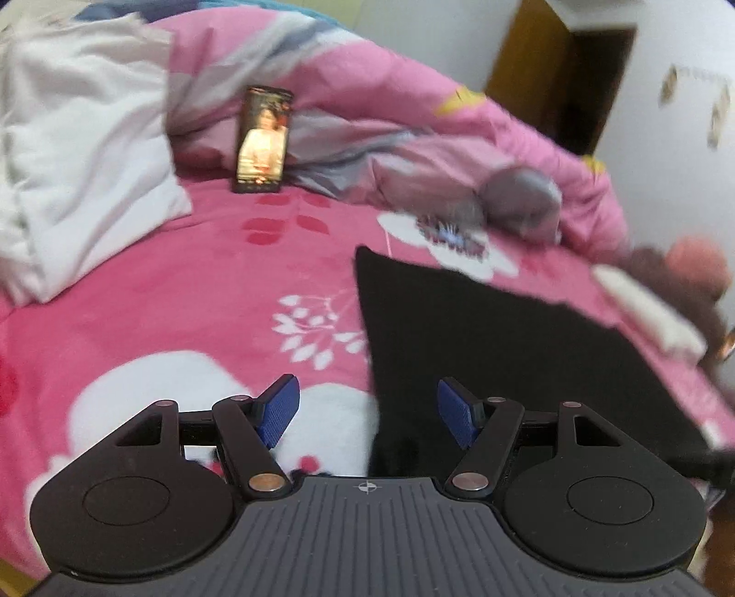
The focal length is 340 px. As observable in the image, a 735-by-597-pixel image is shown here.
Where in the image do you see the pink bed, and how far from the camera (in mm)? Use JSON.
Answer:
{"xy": [184, 299], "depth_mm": 216}

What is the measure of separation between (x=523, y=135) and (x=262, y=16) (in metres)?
0.573

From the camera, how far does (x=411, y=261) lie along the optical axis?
0.416 metres

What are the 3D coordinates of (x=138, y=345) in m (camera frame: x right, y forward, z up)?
(-0.135, 0.168, -0.025)

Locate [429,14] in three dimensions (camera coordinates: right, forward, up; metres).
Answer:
(0.441, 1.789, 2.064)

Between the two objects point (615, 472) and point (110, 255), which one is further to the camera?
point (110, 255)

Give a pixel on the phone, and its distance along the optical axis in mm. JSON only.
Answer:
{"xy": [263, 138], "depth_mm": 415}

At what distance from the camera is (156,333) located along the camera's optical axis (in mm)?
181

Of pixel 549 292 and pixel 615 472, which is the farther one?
pixel 549 292

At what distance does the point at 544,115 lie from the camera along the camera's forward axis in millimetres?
2205

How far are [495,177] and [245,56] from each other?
1.451 ft

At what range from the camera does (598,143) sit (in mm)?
1633

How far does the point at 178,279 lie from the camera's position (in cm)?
23.1

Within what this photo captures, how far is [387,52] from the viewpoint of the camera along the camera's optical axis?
0.454 meters

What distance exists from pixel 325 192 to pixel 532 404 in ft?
1.323

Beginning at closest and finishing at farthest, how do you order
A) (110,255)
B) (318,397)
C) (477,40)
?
(318,397) → (110,255) → (477,40)

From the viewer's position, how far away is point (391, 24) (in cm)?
184.7

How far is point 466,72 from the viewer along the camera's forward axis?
2.038 m

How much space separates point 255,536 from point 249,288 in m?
0.224
